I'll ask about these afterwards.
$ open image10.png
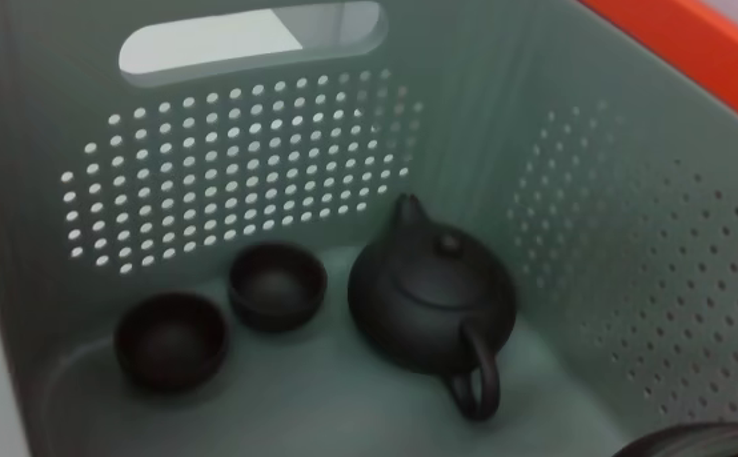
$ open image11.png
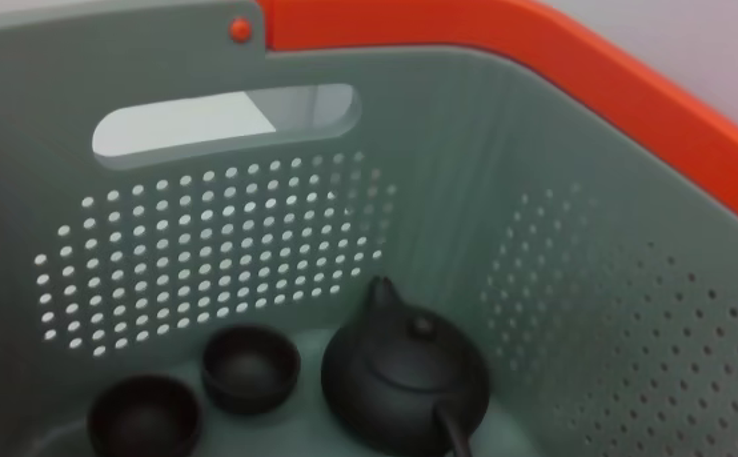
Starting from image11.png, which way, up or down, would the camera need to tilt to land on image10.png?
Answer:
Down
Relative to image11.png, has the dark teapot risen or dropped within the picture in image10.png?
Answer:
Risen
